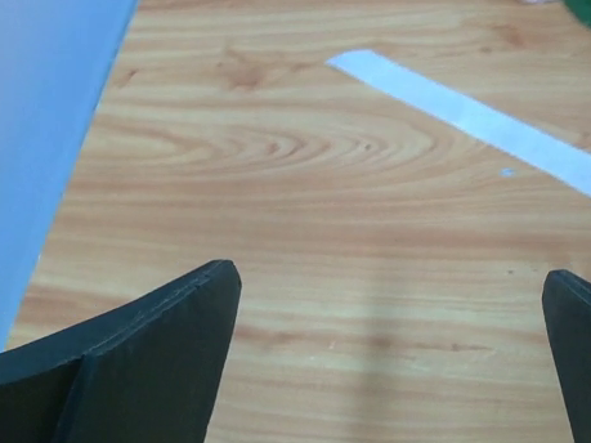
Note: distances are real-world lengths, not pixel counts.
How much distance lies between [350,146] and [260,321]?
121mm

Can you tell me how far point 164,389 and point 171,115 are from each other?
0.303 m

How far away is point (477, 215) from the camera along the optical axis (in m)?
0.307

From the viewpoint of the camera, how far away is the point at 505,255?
11.51 inches

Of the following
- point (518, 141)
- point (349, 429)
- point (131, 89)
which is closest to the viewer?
point (349, 429)

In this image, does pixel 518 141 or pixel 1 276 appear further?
pixel 1 276

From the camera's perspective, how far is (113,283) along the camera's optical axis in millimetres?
353

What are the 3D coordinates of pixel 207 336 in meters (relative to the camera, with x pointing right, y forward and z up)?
(-0.022, 0.150, -0.030)

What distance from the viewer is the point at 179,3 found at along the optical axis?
448 millimetres

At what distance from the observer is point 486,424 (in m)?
0.261

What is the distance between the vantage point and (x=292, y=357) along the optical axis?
30.3cm

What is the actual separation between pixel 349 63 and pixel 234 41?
3.59 inches

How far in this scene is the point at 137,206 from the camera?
374 mm

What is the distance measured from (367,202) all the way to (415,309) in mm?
72

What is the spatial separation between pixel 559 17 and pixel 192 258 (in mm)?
287

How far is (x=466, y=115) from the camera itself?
0.336 meters

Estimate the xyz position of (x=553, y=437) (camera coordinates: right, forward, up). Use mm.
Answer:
(122, 249, -103)

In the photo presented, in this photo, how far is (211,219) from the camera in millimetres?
354

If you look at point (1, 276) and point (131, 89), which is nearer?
point (1, 276)

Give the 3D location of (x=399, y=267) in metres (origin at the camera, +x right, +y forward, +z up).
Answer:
(0.059, 0.307, -0.026)

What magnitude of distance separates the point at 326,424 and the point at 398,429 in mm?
37

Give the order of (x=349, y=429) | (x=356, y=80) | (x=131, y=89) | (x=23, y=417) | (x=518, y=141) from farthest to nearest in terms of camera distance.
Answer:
(x=131, y=89) > (x=356, y=80) > (x=518, y=141) > (x=349, y=429) > (x=23, y=417)
